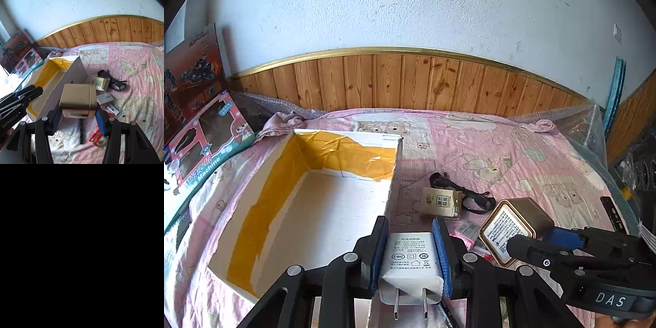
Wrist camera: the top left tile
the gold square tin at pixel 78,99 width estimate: 49 mm
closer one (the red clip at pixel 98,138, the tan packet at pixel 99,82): the red clip
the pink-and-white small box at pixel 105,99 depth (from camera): 249 mm
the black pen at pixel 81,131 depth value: 229 mm
